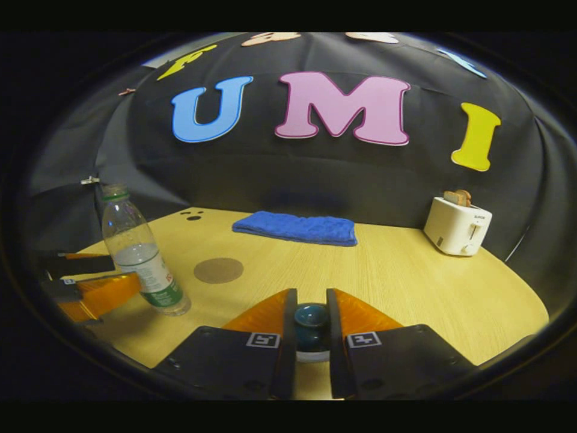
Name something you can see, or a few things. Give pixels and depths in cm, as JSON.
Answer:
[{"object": "teacup lid", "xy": [311, 325], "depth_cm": 9.8}]

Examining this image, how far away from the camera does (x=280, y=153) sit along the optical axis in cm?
60.6

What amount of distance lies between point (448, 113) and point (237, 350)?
0.746m

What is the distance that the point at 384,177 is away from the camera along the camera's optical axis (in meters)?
0.558

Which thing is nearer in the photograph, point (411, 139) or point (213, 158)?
point (411, 139)

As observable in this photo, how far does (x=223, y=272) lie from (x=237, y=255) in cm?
7.9

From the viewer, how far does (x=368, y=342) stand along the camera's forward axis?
2.36 inches

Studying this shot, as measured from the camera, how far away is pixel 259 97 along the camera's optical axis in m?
0.516

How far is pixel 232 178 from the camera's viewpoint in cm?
69.5

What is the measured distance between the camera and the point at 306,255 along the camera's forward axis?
44.8cm

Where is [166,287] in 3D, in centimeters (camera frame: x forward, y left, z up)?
(20.5, 16.7, -10.4)

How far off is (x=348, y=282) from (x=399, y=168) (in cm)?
44.3

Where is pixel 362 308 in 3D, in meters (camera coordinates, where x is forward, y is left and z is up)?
(0.100, -0.045, -0.065)

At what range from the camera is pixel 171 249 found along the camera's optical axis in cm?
44.4

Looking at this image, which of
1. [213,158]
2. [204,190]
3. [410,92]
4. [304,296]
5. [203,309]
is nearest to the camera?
[203,309]

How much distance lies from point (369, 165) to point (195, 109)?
26.64 inches

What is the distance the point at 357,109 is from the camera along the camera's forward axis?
0.467 meters

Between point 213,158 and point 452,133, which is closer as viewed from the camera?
point 452,133
